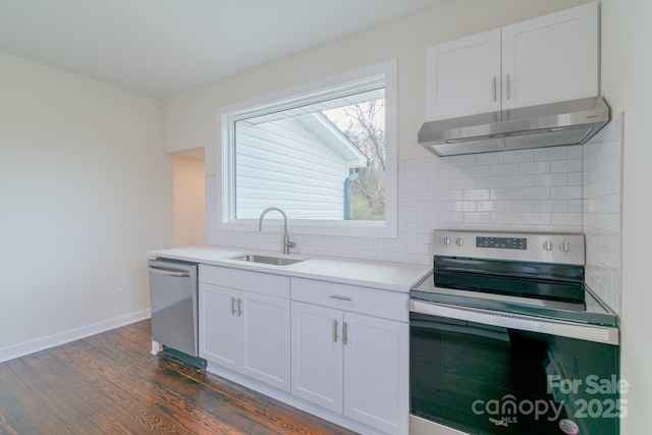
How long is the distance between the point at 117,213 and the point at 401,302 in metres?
3.23

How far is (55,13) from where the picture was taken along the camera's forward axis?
81.5 inches

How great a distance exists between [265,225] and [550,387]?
7.48ft

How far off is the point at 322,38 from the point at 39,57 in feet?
8.10

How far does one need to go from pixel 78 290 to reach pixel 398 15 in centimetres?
374

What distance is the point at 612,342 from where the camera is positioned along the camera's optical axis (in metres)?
1.12

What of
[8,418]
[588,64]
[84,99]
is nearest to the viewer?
[588,64]

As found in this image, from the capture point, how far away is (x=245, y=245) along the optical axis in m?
3.02

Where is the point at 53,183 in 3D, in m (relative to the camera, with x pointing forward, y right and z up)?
(2.86, -2.52, 0.31)

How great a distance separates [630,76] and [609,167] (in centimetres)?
34

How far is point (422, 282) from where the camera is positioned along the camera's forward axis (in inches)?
64.6

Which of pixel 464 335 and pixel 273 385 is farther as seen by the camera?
pixel 273 385

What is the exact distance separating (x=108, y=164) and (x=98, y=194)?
331 millimetres

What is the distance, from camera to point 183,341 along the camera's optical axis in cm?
247

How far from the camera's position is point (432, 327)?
4.77 ft

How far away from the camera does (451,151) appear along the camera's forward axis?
5.98 feet

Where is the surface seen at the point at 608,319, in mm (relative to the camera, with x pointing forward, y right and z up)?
(1122, 1027, -370)

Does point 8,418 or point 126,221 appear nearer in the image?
point 8,418

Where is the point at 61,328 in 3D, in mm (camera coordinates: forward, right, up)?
(2932, -2509, -1054)

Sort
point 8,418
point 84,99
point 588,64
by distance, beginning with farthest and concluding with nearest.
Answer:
point 84,99, point 8,418, point 588,64

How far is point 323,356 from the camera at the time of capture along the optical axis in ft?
5.89

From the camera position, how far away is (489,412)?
4.43ft

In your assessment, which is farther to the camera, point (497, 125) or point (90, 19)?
point (90, 19)
